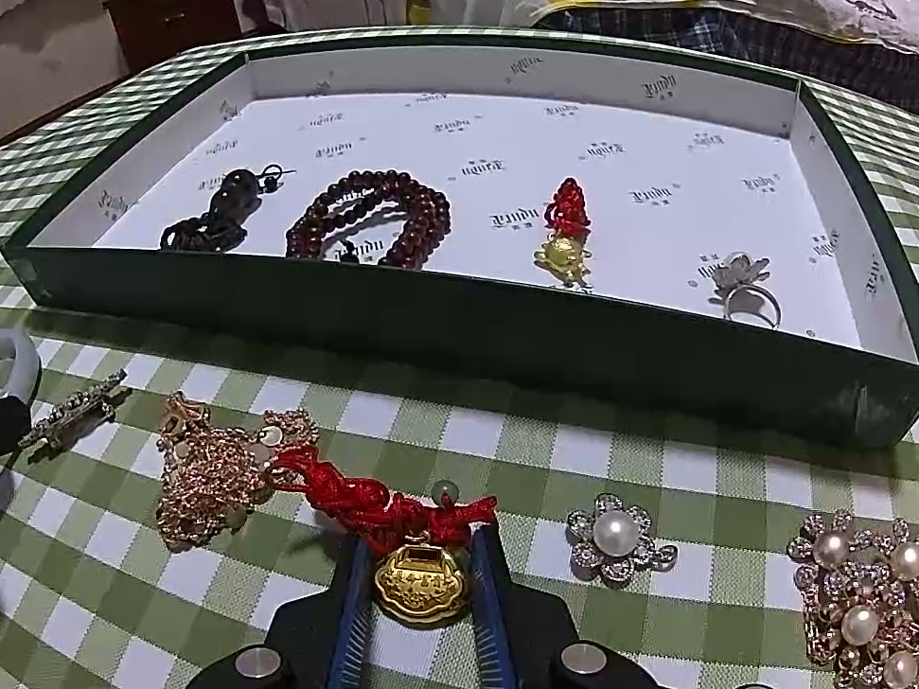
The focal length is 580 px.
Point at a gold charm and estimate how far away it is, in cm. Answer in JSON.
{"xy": [421, 582], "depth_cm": 12.1}
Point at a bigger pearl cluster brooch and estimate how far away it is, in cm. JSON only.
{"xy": [868, 586], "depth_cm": 10.1}
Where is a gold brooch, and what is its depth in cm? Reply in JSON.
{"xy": [216, 480], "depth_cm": 14.7}
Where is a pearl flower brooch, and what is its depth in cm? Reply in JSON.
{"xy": [615, 543], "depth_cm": 12.2}
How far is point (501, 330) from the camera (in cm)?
14.5
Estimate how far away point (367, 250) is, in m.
0.205
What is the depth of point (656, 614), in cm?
11.6
